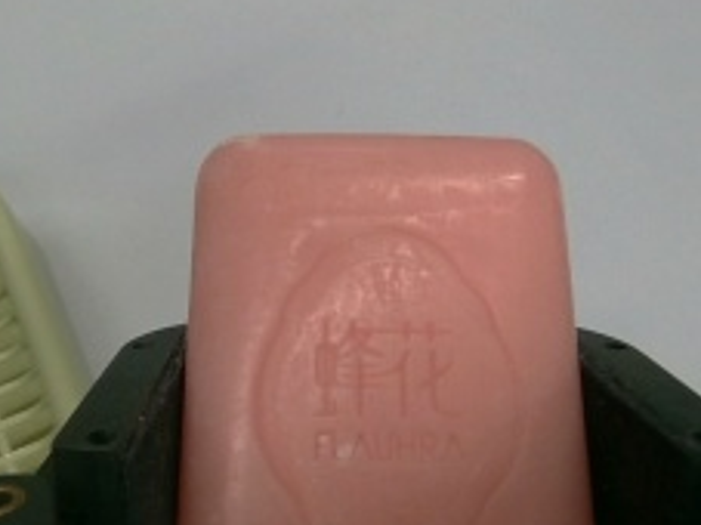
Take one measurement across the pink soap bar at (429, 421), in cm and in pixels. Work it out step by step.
Physical size ≈ 4.8 cm
Edge pixels: (186, 421), (579, 421)
Size in the image = 579 - 186 = 393 px
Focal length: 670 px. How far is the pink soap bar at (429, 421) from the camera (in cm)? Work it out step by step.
Depth = focal length × physical size / size in the image = 670 × 4.8 / 393 = 8.2 cm
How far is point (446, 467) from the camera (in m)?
0.08
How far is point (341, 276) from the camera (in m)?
0.08
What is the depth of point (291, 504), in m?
0.08
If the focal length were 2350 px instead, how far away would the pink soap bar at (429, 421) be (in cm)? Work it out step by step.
Depth = focal length × physical size / size in the image = 2350 × 4.8 / 393 = 28.7 cm
